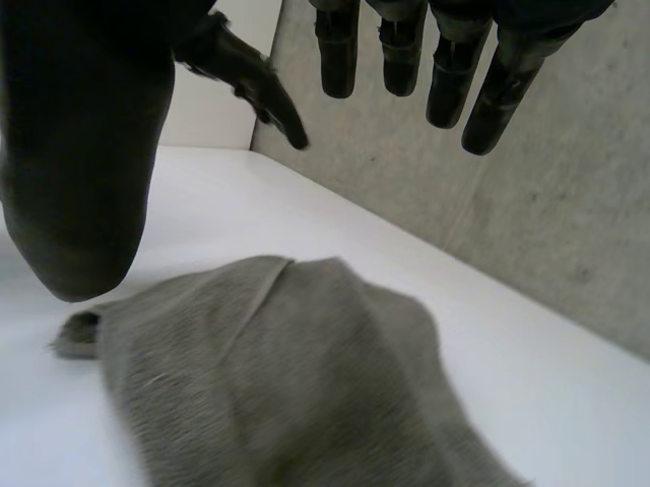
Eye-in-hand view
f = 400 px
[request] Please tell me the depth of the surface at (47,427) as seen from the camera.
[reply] approx. 23.7 cm
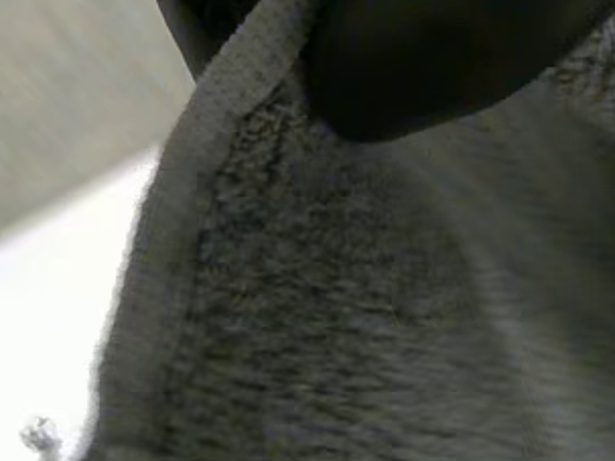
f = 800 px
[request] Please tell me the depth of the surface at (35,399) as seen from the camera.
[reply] approx. 41.2 cm
